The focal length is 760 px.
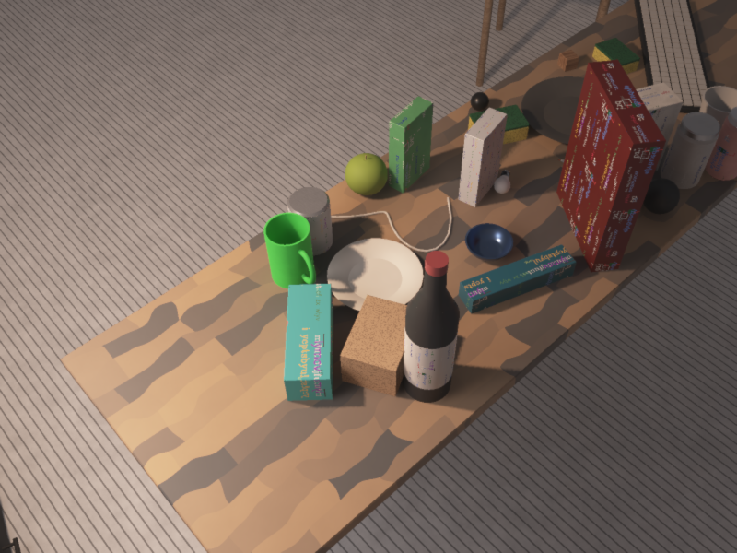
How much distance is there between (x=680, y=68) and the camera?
66.52 inches

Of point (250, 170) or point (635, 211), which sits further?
point (250, 170)

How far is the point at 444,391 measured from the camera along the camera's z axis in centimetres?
117.7

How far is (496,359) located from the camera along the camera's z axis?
4.049ft

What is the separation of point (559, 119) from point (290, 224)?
66.1cm

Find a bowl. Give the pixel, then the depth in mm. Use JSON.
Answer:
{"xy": [488, 241], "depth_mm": 1391}

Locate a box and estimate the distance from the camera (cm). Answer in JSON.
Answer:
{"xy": [410, 144], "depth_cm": 140.3}

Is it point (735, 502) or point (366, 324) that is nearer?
point (366, 324)

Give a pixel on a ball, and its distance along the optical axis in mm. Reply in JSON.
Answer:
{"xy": [661, 196], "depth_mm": 1385}

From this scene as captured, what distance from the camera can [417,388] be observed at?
1161mm

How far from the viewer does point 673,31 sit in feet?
5.839

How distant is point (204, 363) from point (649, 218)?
2.807 ft

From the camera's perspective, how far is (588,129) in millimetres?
1278

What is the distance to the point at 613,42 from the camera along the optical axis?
1726 mm

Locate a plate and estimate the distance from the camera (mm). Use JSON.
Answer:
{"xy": [374, 272], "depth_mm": 1350}

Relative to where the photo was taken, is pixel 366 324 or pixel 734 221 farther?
pixel 734 221

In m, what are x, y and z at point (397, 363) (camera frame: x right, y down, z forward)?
(0.044, 0.131, 1.144)

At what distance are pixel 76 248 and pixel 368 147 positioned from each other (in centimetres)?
101.8

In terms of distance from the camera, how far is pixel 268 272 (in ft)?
4.459

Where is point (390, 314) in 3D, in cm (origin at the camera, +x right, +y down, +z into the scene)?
(3.4, 6.1, 120.2)

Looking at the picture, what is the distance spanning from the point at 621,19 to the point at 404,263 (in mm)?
951
